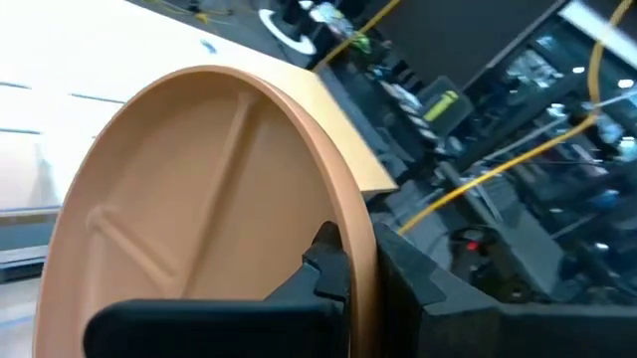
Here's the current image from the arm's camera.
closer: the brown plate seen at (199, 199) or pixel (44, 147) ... the brown plate seen at (199, 199)
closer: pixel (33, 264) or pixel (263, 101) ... pixel (263, 101)
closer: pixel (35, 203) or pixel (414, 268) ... pixel (414, 268)
